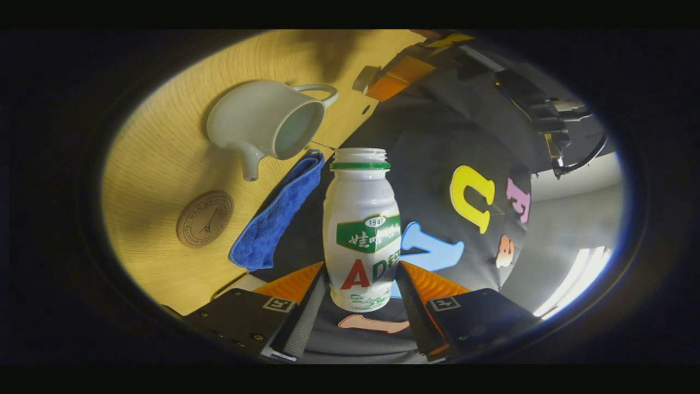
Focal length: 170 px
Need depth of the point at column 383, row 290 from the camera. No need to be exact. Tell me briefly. Looks like 125 mm.
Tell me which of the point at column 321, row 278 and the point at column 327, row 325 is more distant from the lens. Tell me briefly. The point at column 327, row 325 is further away.
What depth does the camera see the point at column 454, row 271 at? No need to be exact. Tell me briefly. It's roughly 542 mm from the lens.
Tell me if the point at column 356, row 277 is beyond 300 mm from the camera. No.
